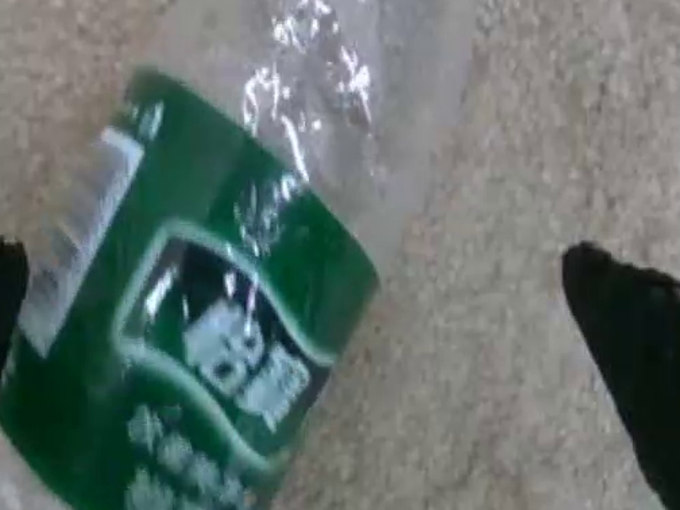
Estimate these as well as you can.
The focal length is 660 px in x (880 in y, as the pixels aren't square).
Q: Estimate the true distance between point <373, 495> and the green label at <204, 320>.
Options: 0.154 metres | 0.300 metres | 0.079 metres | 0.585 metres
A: 0.079 metres
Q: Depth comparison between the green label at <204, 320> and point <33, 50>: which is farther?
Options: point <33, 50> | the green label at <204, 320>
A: point <33, 50>
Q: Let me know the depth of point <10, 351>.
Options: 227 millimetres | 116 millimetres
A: 116 millimetres
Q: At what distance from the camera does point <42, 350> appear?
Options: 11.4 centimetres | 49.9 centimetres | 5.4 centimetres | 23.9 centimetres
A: 11.4 centimetres
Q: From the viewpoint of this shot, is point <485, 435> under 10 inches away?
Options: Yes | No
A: Yes
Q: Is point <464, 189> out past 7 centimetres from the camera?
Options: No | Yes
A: Yes
